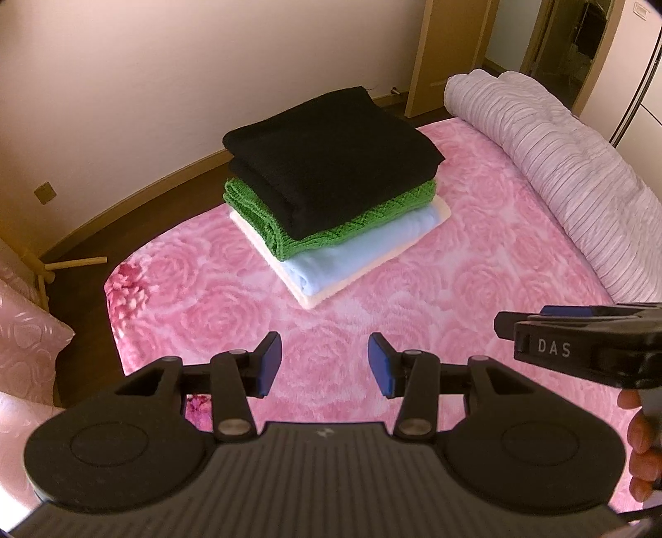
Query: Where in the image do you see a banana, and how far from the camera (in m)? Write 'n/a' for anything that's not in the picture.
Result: n/a
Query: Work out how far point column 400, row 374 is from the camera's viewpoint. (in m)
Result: 0.095
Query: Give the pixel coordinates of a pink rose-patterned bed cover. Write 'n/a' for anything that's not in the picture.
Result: column 476, row 290
